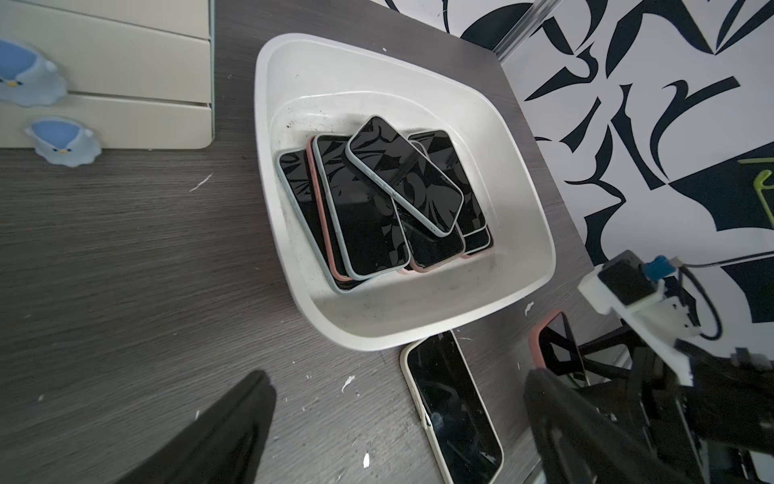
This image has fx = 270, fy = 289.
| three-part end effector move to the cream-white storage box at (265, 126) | 4 in to the left, 3 in up, 6 in forward |
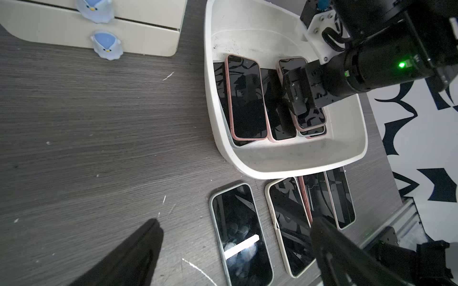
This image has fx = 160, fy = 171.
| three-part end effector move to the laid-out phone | 1 in to the right, 6 in down, 3 in forward |
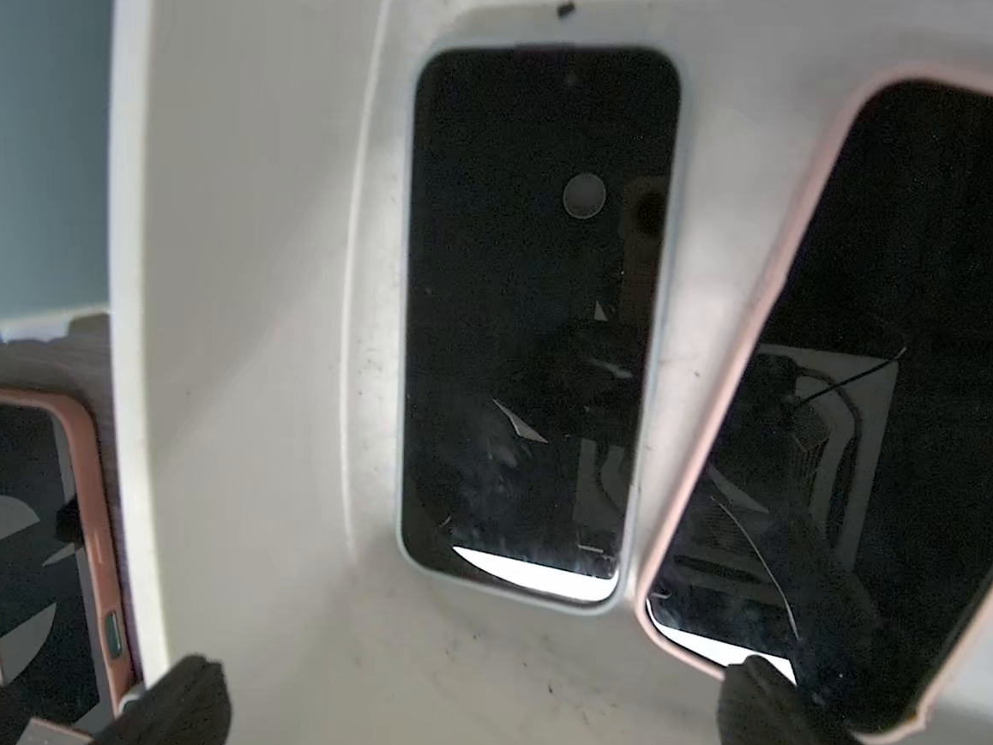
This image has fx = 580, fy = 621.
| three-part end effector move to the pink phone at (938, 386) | 4 in to the right, 1 in up, 2 in forward |
